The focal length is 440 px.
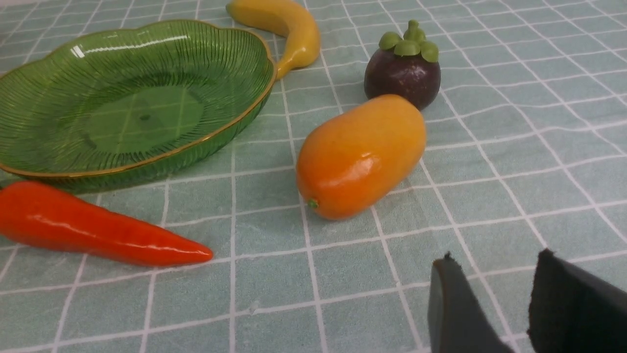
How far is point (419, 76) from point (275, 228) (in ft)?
0.56

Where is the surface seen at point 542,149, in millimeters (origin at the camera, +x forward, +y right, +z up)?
(355, 180, 25)

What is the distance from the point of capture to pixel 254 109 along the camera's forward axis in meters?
0.35

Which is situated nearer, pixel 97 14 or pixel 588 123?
pixel 588 123

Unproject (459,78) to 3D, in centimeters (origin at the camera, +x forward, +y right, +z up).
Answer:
(44.1, 14.1, 10.2)

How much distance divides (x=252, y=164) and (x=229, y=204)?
0.04 meters

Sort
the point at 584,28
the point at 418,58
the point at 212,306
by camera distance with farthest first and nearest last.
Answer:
the point at 584,28 > the point at 418,58 > the point at 212,306

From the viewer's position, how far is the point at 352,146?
11.28 inches

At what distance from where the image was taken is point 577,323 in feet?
0.32

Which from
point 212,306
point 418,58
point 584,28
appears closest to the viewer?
point 212,306

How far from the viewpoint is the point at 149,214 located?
31.9 centimetres

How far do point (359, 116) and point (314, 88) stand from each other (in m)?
0.14

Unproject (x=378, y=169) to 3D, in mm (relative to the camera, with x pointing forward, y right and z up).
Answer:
(286, 40, 7)

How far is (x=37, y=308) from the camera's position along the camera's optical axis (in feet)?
0.87

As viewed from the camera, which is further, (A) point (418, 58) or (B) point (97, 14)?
(B) point (97, 14)

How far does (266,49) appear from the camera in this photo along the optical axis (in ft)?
1.36

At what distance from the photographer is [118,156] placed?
370 mm

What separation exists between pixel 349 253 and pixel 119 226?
14.6 centimetres

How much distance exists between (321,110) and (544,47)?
26.3 centimetres

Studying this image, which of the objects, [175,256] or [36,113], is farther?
[36,113]

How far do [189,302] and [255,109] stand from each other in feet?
0.52

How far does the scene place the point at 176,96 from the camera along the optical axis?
0.44 metres

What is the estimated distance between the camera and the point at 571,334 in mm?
101
